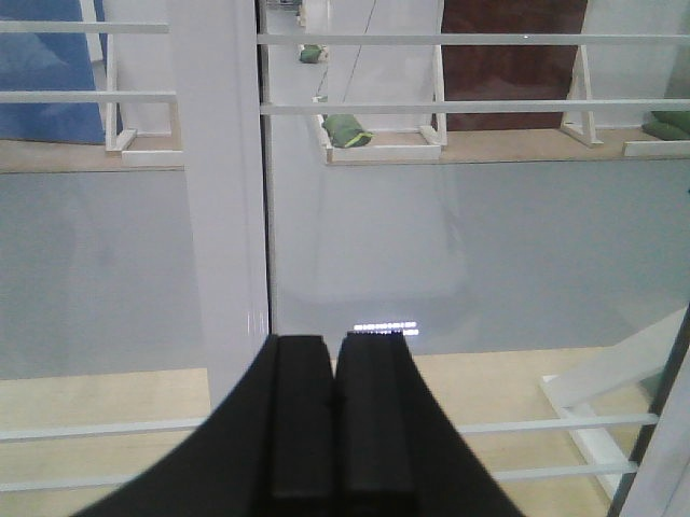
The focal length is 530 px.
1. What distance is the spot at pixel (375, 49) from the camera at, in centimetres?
51.2 cm.
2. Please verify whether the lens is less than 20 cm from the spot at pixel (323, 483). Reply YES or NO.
YES.
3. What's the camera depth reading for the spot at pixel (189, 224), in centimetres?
57.9 cm.
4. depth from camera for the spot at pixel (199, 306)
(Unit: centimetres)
62.4 cm.
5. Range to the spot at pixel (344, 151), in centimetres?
55.6 cm.
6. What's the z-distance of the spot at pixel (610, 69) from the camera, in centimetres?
54.5 cm.
